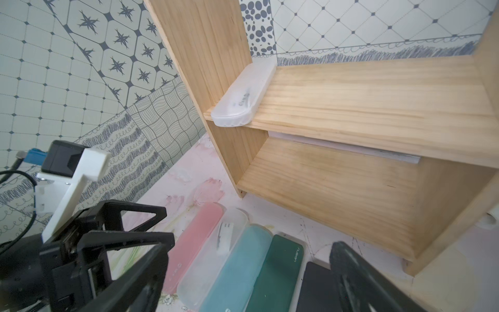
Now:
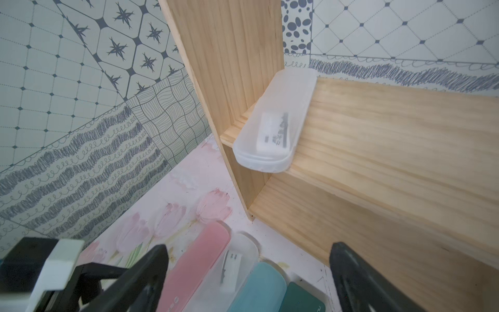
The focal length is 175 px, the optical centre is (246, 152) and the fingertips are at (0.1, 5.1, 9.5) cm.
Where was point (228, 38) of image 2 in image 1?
[202, 40]
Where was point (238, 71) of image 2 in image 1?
[212, 64]
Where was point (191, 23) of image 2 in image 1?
[174, 29]
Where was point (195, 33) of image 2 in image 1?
[176, 36]
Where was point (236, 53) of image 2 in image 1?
[209, 50]
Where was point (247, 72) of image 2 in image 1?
[220, 65]
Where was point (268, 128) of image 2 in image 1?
[235, 98]
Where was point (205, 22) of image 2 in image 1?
[183, 29]
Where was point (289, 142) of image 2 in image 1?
[249, 103]
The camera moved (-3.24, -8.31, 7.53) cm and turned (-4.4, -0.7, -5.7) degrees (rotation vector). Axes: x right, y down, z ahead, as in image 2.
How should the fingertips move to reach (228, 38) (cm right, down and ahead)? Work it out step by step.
In image 1: (202, 40)
Lens distortion: small, but non-square pixels can throw off triangulation
Depth by eye ≈ 22.3 cm
Right of the camera ≈ -2.3 cm
Down from the camera ≈ -13.5 cm
Offset = (right, down, depth) - fingertips = (-2.3, -13.5, 22.3) - (0.1, 5.1, 9.5) = (-2.4, -18.6, 12.8) cm
Between the fingers? no
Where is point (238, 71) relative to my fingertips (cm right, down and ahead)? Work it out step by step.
In image 1: (212, 64)
Lens distortion: small, but non-square pixels can throw off triangulation
Depth by eye ≈ 25.4 cm
Right of the camera ≈ -1.2 cm
Down from the camera ≈ -11.0 cm
Offset = (right, down, depth) - fingertips = (-1.2, -11.0, 25.4) - (0.1, 5.1, 9.5) = (-1.3, -16.1, 15.9) cm
Between the fingers? no
